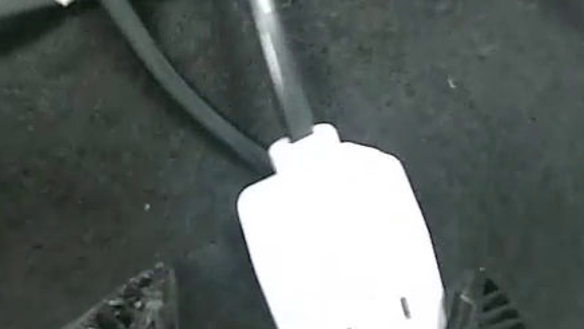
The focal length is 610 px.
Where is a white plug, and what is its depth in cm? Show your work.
Position in the image: (338, 241)
Opposite edges: (269, 305), (431, 241)
Size in the image = √((431 - 269)² + (305 - 241)²) = 174 px
Physical size ≈ 3.2 cm
Depth = focal length × physical size / size in the image = 610 × 3.2 / 174 = 11.2 cm
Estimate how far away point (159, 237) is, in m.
0.126
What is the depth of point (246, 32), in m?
0.125
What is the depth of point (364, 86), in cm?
12.9
